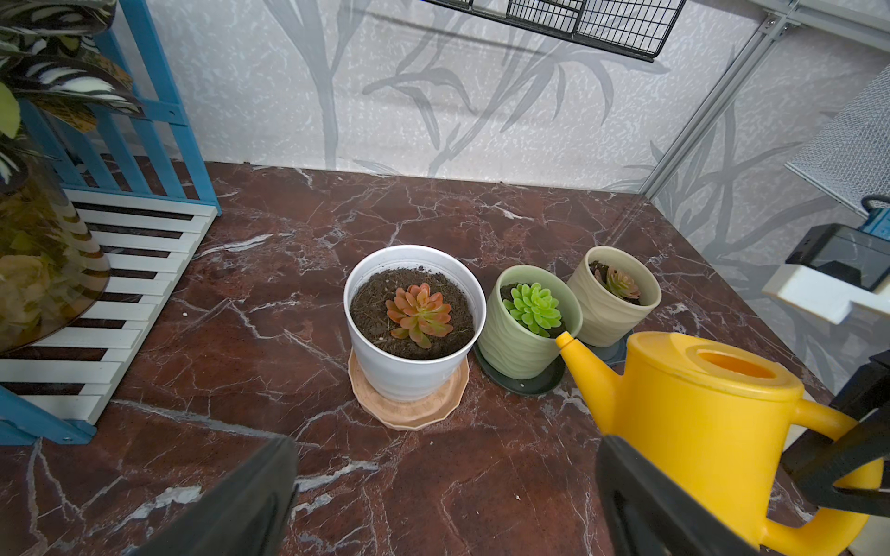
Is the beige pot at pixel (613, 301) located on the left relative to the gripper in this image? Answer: No.
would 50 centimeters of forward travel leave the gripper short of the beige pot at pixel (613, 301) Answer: No.
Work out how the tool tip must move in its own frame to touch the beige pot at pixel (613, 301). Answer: Right: 20.8 centimeters; down: 10.8 centimeters; forward: 26.2 centimeters.
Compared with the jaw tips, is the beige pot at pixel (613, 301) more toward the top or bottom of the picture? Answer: Top.
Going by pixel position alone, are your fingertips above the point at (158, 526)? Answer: Yes.
